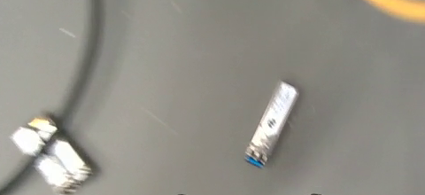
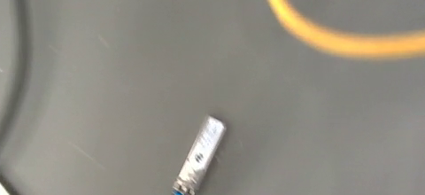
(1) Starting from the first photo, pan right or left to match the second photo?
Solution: right
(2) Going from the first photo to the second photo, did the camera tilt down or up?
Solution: up
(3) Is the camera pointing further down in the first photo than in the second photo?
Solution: yes
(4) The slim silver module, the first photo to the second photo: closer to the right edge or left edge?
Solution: left edge
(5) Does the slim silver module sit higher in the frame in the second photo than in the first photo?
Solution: no
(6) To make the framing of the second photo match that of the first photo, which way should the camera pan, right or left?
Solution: left
